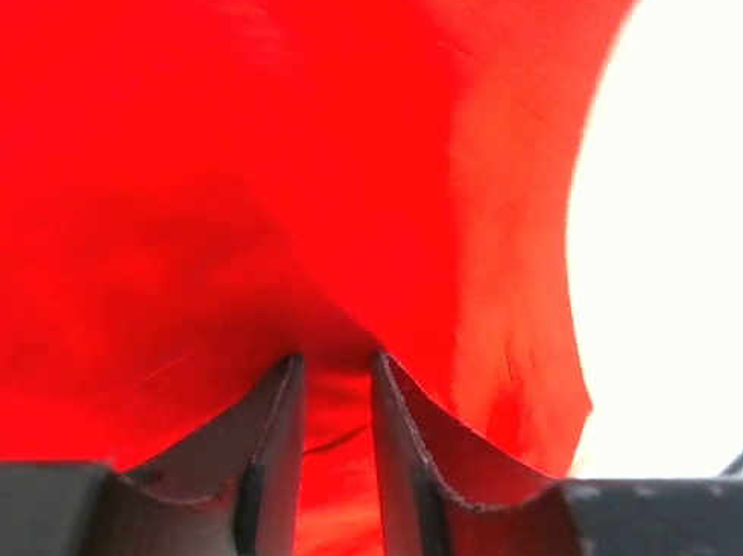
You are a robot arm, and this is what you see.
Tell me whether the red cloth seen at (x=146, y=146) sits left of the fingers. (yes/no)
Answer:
Yes
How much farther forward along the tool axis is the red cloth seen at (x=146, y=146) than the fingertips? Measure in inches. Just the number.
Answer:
0.6
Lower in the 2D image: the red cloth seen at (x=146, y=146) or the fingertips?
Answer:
The fingertips
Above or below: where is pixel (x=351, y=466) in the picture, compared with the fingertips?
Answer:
Below
